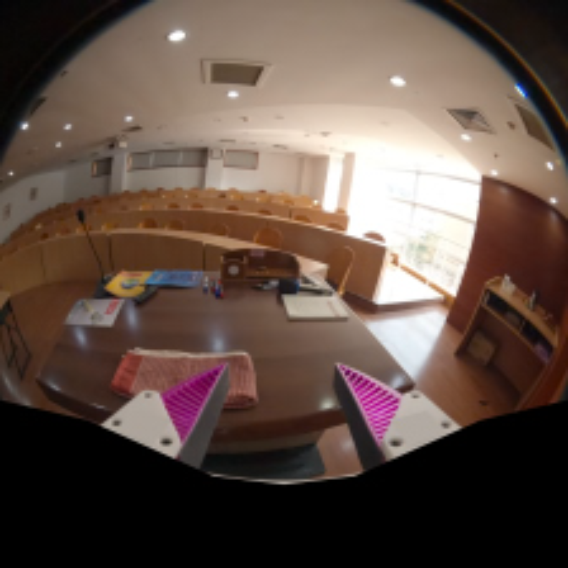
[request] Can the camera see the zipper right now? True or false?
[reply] False
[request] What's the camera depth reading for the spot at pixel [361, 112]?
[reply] 1.8m
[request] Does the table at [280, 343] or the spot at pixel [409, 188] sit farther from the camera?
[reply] The spot at pixel [409, 188]
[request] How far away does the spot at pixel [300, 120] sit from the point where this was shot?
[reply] 2.7m
